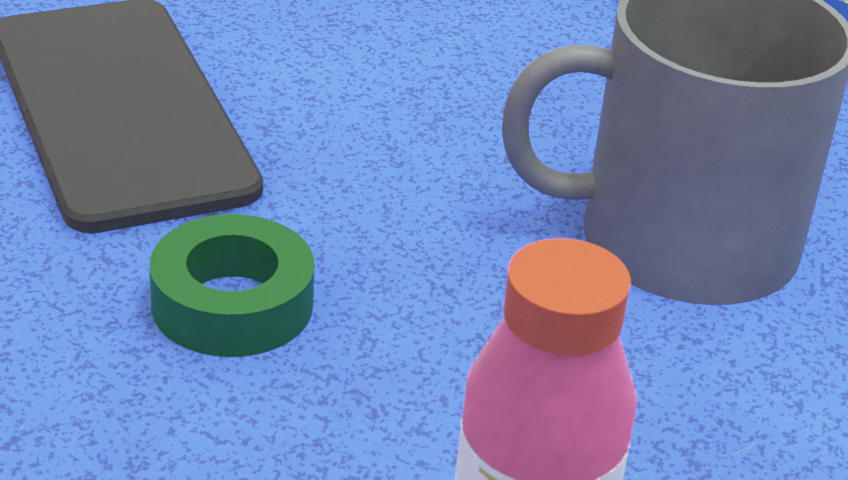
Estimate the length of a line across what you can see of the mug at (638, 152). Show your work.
Actual size: about 11.5 cm
Opposite edges: (506, 152), (828, 152)
Apparent size = 828 - 506 = 322 px
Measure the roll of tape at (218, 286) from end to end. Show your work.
Actual size: about 5.5 cm
Opposite edges: (150, 286), (313, 286)
Apparent size = 313 - 150 = 163 px
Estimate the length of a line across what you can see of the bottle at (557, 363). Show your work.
Actual size: about 3.8 cm
Opposite edges: (478, 355), (629, 372)
Apparent size = sqrt((629 - 478)^2 + (372 - 355)^2) = 152 px
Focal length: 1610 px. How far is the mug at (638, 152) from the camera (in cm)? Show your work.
Depth = focal length * actual size / apparent size = 1610 * 11.5 / 322 = 57.5 cm
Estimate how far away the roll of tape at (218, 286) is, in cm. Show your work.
Depth = focal length * actual size / apparent size = 1610 * 5.5 / 163 = 54.3 cm
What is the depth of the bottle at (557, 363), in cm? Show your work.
Depth = focal length * actual size / apparent size = 1610 * 3.8 / 152 = 40.2 cm
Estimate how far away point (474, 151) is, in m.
0.661
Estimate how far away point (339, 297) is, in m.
0.579
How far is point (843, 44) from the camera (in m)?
0.570
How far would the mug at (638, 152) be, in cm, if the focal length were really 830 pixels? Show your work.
Depth = focal length * actual size / apparent size = 830 * 11.5 / 322 = 29.6 cm
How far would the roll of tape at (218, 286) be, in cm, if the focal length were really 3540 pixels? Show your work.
Depth = focal length * actual size / apparent size = 3540 * 5.5 / 163 = 119.4 cm
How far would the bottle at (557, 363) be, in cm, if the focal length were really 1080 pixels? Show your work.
Depth = focal length * actual size / apparent size = 1080 * 3.8 / 152 = 27.0 cm
